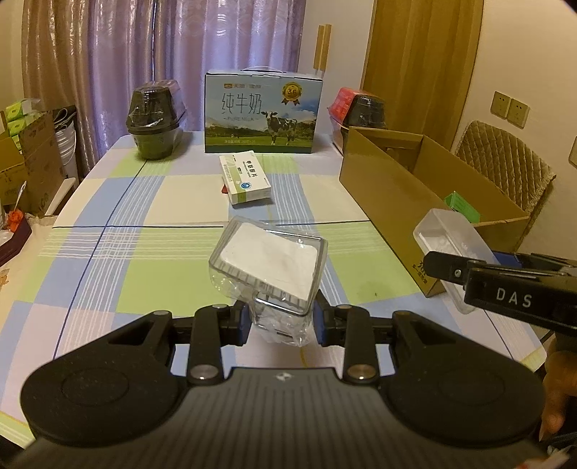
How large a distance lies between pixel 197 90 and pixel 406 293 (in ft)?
4.925

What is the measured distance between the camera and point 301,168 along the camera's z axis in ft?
2.019

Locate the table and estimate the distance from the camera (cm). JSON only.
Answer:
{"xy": [108, 252], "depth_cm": 34.5}

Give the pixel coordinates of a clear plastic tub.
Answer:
[268, 269]

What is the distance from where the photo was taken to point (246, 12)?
109.7 centimetres

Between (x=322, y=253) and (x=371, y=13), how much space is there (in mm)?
847

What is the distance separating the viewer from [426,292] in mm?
339

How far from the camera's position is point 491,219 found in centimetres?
39.9

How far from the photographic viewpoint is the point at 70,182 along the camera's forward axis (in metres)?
1.092

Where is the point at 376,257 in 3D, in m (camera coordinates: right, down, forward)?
(0.145, 0.041, 0.404)

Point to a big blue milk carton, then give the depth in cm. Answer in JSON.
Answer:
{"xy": [260, 111], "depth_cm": 58.7}

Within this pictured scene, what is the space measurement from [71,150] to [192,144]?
1.062 metres

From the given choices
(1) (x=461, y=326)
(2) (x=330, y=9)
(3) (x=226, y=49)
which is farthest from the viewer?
(3) (x=226, y=49)

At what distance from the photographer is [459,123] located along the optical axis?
35.10 inches

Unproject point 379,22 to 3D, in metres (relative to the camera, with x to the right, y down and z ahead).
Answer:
(0.294, -0.640, 0.608)

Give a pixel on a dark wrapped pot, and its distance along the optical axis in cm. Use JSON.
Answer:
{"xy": [155, 119], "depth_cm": 50.4}

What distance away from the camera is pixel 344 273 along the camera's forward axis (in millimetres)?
370

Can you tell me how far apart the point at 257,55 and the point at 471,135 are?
1156 mm

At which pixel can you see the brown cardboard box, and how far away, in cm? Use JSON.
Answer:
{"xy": [389, 188], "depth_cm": 40.7}

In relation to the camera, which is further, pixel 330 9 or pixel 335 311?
pixel 330 9

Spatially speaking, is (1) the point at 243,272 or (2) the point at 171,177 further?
(2) the point at 171,177

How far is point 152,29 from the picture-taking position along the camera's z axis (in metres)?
1.009
